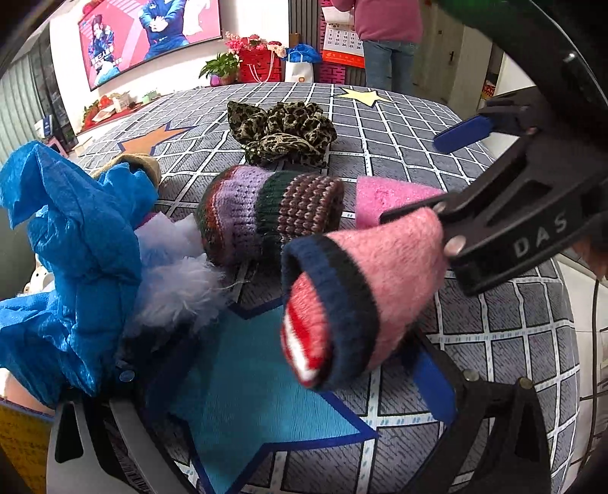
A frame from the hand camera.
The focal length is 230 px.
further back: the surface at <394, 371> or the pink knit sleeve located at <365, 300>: the surface at <394, 371>
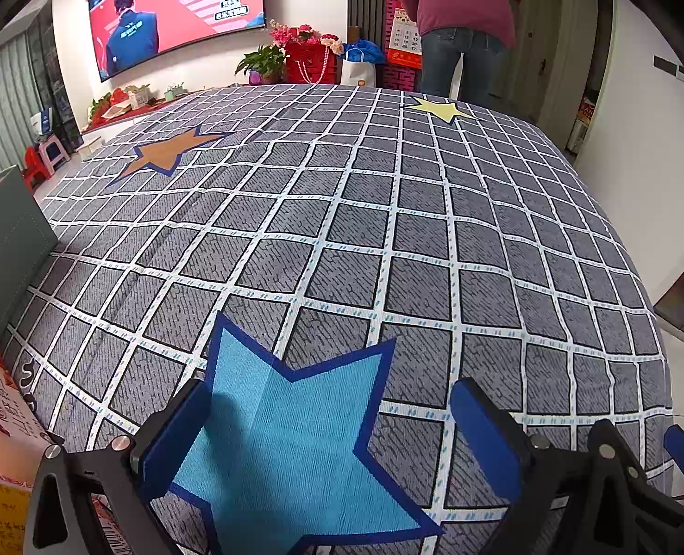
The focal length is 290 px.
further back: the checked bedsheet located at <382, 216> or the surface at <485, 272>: the checked bedsheet located at <382, 216>
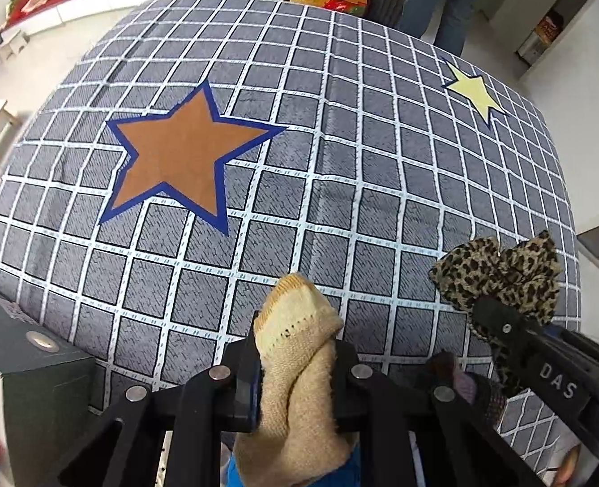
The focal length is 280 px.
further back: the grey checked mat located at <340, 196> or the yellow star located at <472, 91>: the yellow star
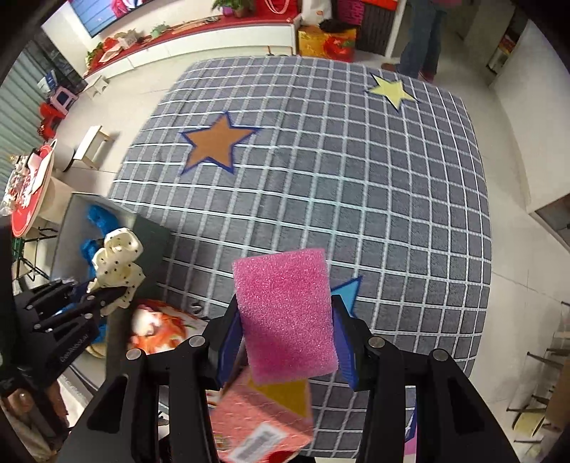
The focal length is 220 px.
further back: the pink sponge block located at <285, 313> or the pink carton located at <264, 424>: the pink carton
